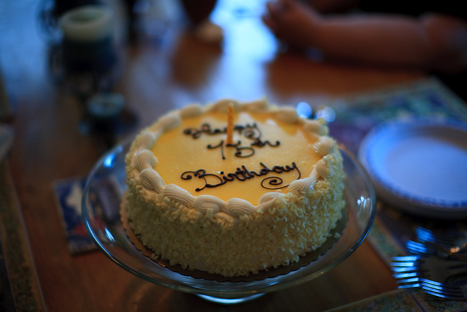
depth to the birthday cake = 0.567 meters
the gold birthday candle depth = 0.614 meters
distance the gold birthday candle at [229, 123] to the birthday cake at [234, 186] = 0.082 meters
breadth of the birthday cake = 0.219 meters
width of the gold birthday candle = 0.006 meters
